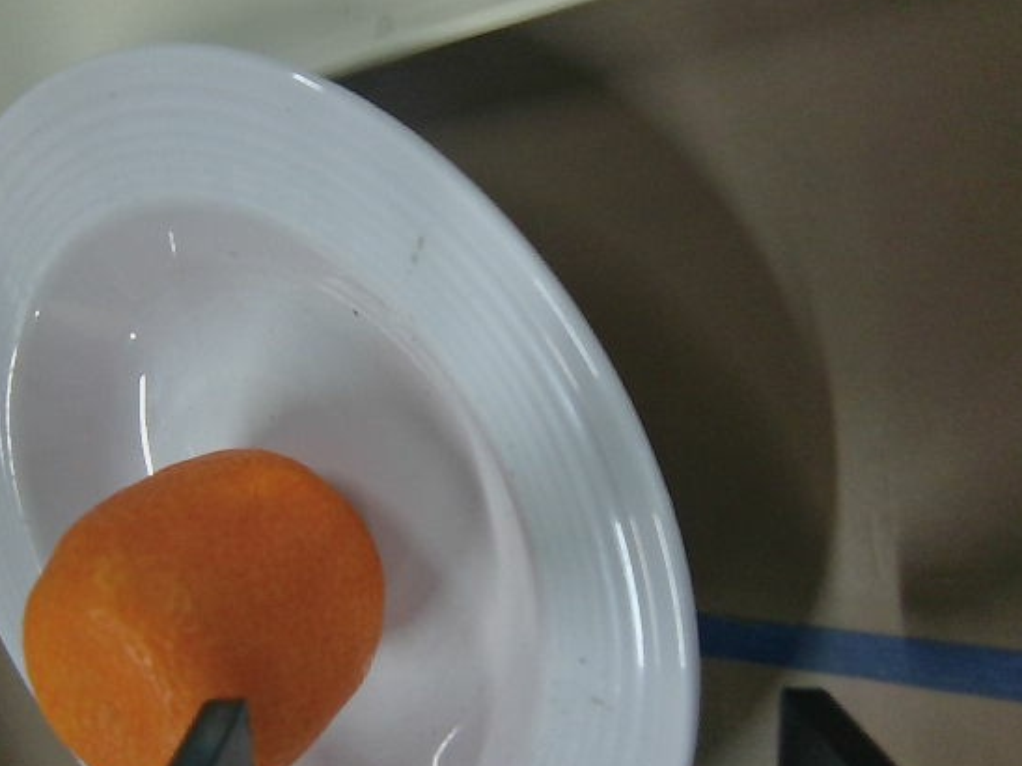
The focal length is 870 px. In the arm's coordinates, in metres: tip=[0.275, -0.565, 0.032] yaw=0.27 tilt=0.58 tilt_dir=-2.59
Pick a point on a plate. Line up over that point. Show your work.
Plate: pixel (204, 252)
Spot straight below the gripper: (536, 683)
Error right in the image ~ -0.083 m
Error up in the image ~ 0.080 m
Image right, in the arm's axes = (cos(yaw), sin(yaw)) = (cos(0.27), sin(0.27)) = (0.964, 0.267)
Image up, in the arm's axes = (-sin(yaw), cos(yaw)) = (-0.267, 0.964)
Move = error right * image right + error up * image up = -0.083 * (0.964, 0.267) + 0.080 * (-0.267, 0.964) = (-0.101, 0.055) m
Target = tip + move = (0.275, -0.565) + (-0.101, 0.055) = (0.174, -0.510) m
Distance to move = sqrt((-0.101)**2 + 0.055**2) = 0.115 m
Lined up already (within 0.02 m)? 0.115 >= 0.02, so no
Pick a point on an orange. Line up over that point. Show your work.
Orange: pixel (224, 578)
Spot straight below the gripper: (536, 683)
Error right in the image ~ -0.055 m
Error up in the image ~ 0.020 m
Image right, in the arm's axes = (cos(yaw), sin(yaw)) = (cos(0.27), sin(0.27)) = (0.964, 0.267)
Image up, in the arm's axes = (-sin(yaw), cos(yaw)) = (-0.267, 0.964)
Move = error right * image right + error up * image up = -0.055 * (0.964, 0.267) + 0.020 * (-0.267, 0.964) = (-0.058, 0.005) m
Target = tip + move = (0.275, -0.565) + (-0.058, 0.005) = (0.217, -0.560) m
Distance to move = sqrt((-0.058)**2 + 0.005**2) = 0.058 m
Lined up already (within 0.02 m)? 0.058 >= 0.02, so no
